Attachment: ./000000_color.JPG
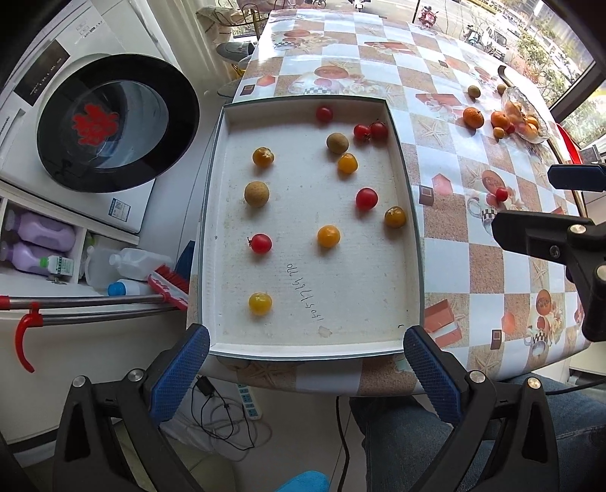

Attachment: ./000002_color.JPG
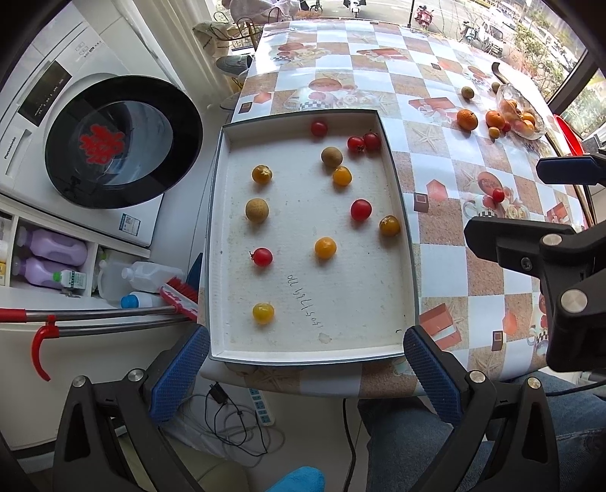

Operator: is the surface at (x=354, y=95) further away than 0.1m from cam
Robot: Yes.
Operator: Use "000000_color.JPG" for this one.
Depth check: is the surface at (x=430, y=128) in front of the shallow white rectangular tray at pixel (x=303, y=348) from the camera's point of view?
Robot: No.
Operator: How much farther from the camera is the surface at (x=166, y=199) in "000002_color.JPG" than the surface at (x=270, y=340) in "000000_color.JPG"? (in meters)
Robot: 0.694m.
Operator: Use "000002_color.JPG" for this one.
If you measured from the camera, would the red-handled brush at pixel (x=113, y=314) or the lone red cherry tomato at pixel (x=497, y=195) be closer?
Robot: The lone red cherry tomato.
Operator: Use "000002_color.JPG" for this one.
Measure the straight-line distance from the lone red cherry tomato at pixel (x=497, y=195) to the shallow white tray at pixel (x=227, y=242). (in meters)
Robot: 0.370m.
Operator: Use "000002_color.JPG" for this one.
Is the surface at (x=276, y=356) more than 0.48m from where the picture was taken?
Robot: No.
